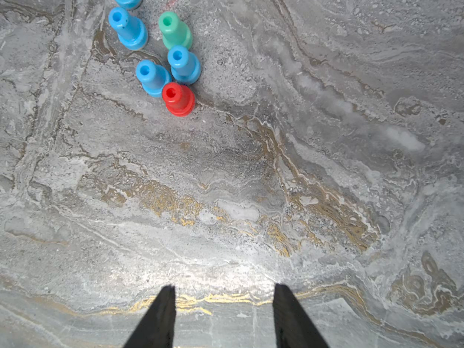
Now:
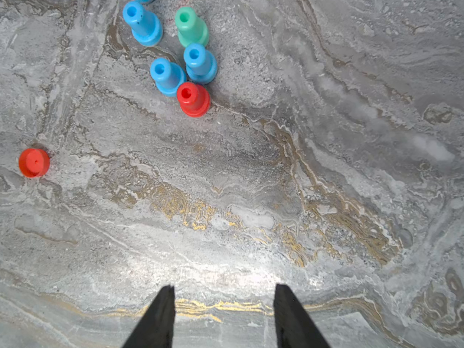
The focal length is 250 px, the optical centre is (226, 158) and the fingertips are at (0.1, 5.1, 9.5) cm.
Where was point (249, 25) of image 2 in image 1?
[230, 28]
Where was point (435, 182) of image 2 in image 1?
[408, 171]
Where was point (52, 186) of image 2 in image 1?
[42, 189]
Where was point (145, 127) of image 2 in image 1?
[133, 128]
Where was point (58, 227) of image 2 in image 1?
[48, 228]
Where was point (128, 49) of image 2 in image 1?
[114, 53]
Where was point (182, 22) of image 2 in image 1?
[165, 26]
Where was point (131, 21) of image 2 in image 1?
[116, 26]
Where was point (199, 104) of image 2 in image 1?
[184, 103]
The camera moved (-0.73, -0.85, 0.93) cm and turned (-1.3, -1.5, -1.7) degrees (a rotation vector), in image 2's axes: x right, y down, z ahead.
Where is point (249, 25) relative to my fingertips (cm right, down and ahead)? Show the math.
Match in image 1: (230, 28)
Lens distortion: small
Corrected for the turn = (230, 28) rotated by (1.3, 1.5, 1.7) degrees = (241, 21)
Disparity in x = 241 - 249 = -8 px, too small to triangulate
Depth ≈ 22.0 cm
Right of the camera ≈ 2.0 cm
Down from the camera ≈ -10.9 cm
From the fingertips = (right, down, depth) - fingertips = (2.0, -10.9, 22.0) - (0.1, 5.1, 9.5) = (1.9, -16.0, 12.5) cm
Between the fingers? no
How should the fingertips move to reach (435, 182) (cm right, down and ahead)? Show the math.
Match in image 1: (408, 171)
Lens distortion: small
Corrected for the turn = (408, 171) rotated by (1.3, 1.5, 1.7) degrees = (418, 171)
Disparity in x = 418 - 435 = -17 px
Pixels from centre = 418 - 226 = 192 px
Depth = (focal length × move right - pixels from centre × move ahead) / disparity = (250 × (-0.73) - 192 × 0.93) / (-17) = (-182.5 - 178.56) / (-17) = -361.06 / (-17) = 21.2 cm
Right of the camera ≈ 17.8 cm
Down from the camera ≈ 1.9 cm
From the fingertips = (right, down, depth) - fingertips = (17.8, 1.9, 21.2) - (0.1, 5.1, 9.5) = (17.7, -3.2, 11.7) cm
Between the fingers? no
